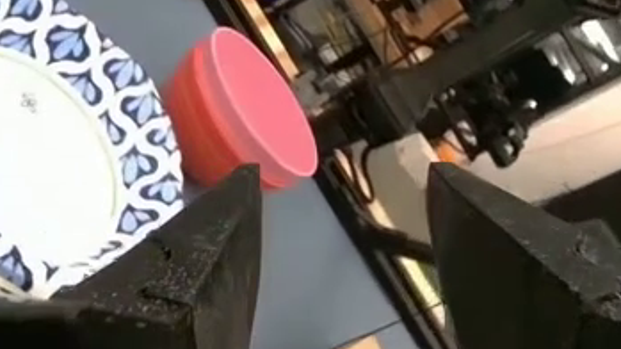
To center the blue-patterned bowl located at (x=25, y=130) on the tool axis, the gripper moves 167 mm to the left and 81 mm down.
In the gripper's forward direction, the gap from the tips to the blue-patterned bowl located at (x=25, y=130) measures 209 mm.
